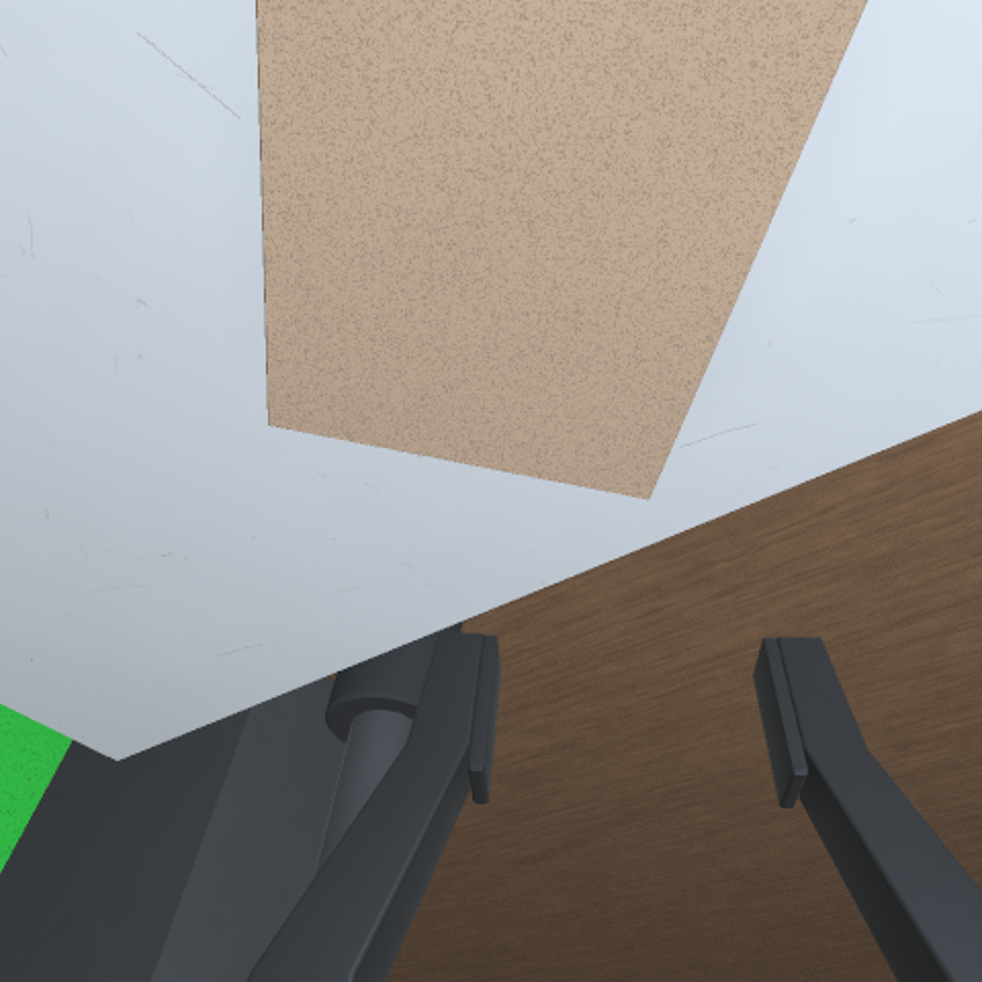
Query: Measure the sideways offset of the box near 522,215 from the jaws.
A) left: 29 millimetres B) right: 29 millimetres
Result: A
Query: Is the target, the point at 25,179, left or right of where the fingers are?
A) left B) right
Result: A
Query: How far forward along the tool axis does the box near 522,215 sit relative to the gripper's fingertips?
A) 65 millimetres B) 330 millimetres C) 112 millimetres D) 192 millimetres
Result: D
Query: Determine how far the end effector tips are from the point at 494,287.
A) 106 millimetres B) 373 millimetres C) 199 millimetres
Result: C
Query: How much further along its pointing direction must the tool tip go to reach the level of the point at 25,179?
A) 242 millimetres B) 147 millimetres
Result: A
